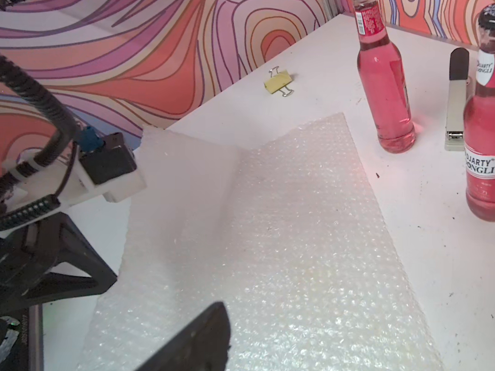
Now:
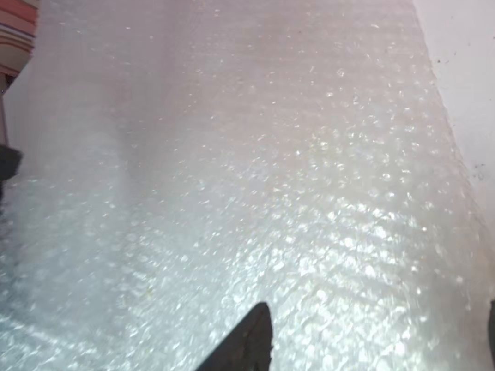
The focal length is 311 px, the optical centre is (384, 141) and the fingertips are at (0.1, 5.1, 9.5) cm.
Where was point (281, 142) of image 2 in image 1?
[299, 263]
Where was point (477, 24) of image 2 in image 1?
[403, 216]
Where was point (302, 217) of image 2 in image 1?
[315, 309]
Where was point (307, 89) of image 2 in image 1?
[315, 233]
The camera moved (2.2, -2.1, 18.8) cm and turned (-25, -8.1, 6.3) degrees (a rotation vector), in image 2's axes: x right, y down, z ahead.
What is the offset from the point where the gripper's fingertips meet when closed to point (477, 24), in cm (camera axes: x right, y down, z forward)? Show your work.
In image 1: (403, 216)
Lens distortion: small, but non-square pixels can throw off triangulation
Depth by eye ≈ 18.2 cm
Right of the camera ≈ 5.5 cm
Down from the camera ≈ -6.4 cm
Offset = (right, down, depth) − fingertips = (5.5, -6.4, 18.2) − (0.1, 5.1, 9.5) = (5.4, -11.5, 8.7) cm
Between the fingers? no
